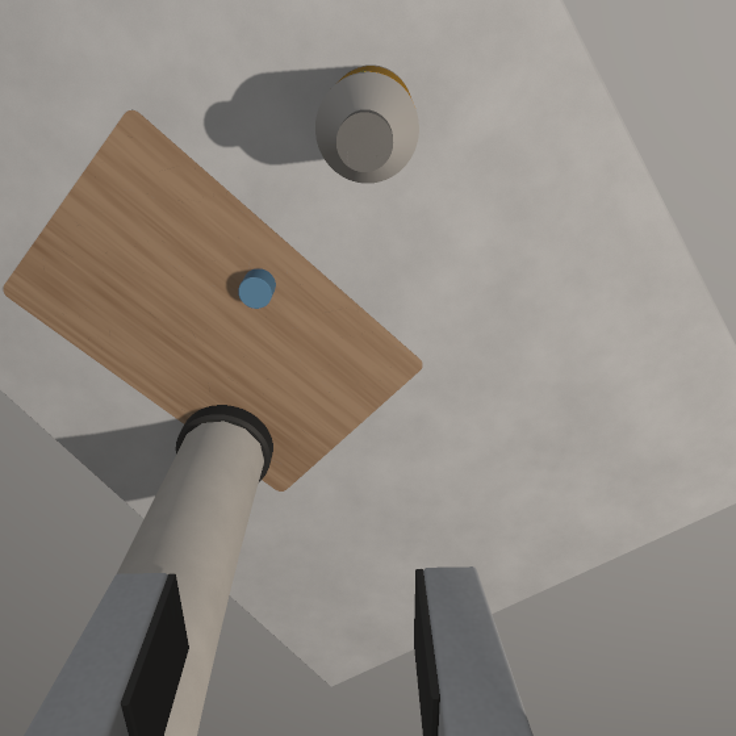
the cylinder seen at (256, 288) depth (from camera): 51.6cm
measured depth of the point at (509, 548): 67.0cm
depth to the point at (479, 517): 65.1cm
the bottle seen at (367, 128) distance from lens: 32.9cm
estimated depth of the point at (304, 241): 52.1cm
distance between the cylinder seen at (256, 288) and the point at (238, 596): 38.0cm
